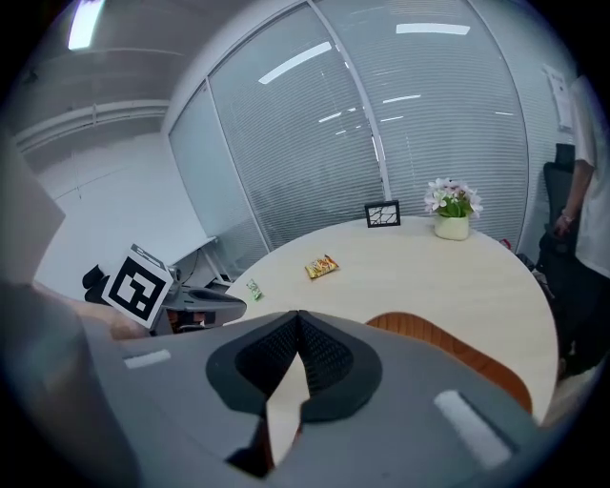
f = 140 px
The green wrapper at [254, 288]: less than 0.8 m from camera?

yep

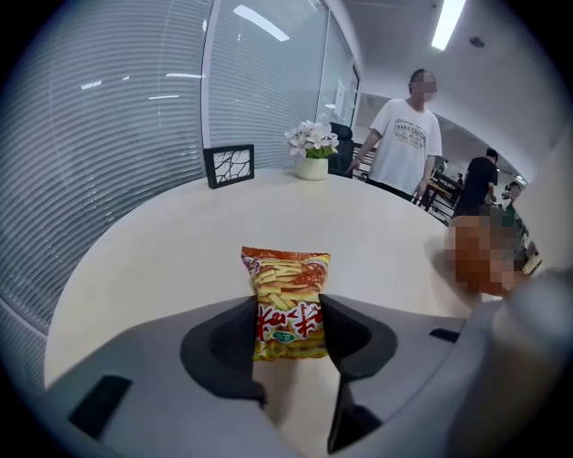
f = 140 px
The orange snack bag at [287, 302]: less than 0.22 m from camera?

yep

